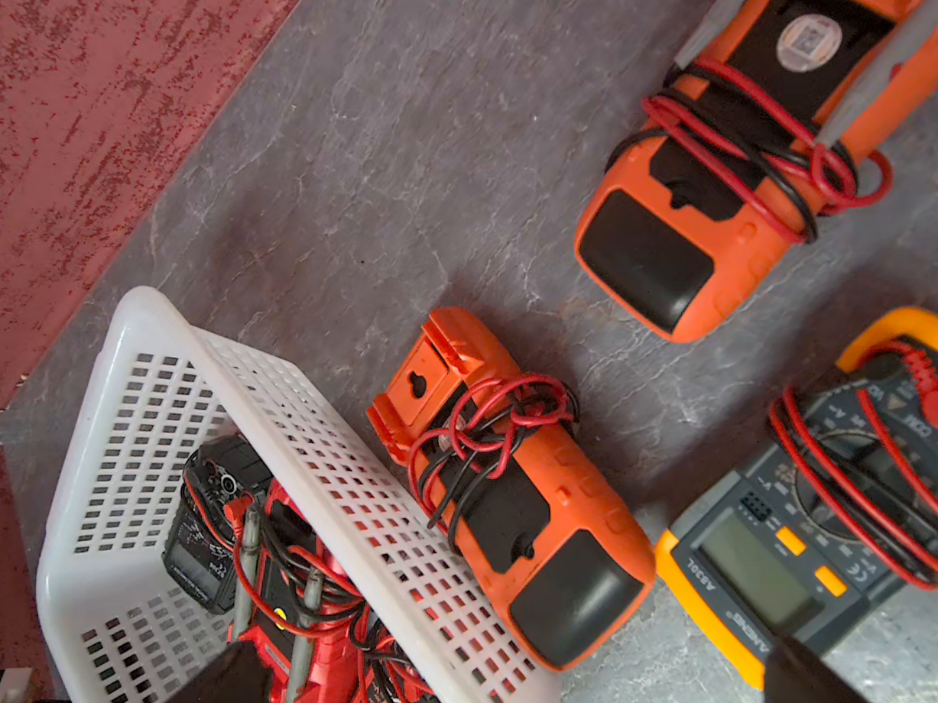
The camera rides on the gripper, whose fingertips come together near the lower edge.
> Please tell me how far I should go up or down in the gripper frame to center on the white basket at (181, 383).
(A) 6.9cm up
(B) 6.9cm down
(B)
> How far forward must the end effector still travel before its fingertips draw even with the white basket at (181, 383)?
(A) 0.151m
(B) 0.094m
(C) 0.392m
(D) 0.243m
(D)
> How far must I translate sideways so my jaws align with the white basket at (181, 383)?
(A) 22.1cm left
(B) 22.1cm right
(A)
